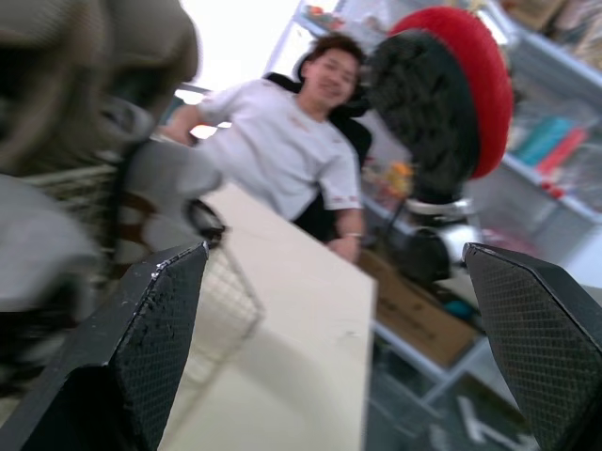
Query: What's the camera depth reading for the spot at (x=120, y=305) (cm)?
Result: 6.5 cm
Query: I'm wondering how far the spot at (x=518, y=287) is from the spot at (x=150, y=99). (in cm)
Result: 22.0 cm
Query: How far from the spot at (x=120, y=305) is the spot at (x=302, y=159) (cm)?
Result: 115.0 cm
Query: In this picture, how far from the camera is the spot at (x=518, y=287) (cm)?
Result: 7.9 cm
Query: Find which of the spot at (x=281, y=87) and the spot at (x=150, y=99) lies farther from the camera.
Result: the spot at (x=281, y=87)
